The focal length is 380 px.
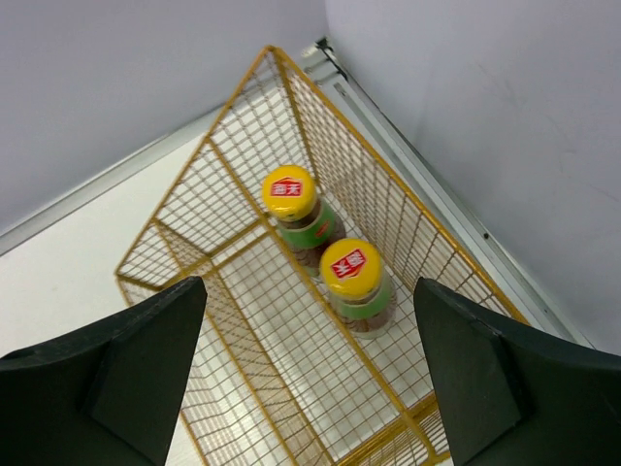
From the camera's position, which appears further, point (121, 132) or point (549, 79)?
point (121, 132)

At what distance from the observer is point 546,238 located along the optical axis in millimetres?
367

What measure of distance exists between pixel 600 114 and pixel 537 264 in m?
0.205

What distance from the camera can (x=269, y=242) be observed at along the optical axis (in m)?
0.461

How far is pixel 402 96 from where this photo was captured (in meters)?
0.460

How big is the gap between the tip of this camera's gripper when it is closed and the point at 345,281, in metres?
0.057

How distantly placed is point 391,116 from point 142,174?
13.85 inches

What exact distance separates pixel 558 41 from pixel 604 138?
0.071 metres

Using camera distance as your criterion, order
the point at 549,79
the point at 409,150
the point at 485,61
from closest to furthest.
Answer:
the point at 549,79
the point at 485,61
the point at 409,150

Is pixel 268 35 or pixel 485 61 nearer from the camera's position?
pixel 485 61

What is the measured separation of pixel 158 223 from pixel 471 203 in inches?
13.77

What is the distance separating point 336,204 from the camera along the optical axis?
1.531 feet

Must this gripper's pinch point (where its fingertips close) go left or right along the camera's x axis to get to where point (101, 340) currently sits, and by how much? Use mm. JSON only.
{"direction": "left", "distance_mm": 46}

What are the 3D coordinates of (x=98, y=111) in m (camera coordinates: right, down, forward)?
(-0.263, -0.152, 0.478)

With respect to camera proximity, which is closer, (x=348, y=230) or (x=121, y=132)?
(x=348, y=230)

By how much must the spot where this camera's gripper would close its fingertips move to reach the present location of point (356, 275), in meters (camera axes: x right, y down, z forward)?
(0.026, 0.002, 0.053)

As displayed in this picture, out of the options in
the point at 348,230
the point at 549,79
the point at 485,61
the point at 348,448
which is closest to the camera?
the point at 549,79

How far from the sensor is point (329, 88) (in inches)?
21.17

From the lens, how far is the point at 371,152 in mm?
220

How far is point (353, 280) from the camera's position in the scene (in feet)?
0.662

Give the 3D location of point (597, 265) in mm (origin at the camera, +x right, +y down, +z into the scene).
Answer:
(249, 29, 325)

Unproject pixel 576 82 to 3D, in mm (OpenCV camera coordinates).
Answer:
(175, -97, 246)

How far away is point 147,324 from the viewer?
10.1 cm

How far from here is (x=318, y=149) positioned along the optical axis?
0.371 meters

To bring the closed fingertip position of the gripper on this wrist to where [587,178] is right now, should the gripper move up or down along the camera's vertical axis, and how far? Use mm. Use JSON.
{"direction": "up", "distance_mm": 61}

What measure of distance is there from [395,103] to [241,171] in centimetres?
21.6

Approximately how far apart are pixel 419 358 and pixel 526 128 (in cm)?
23.5
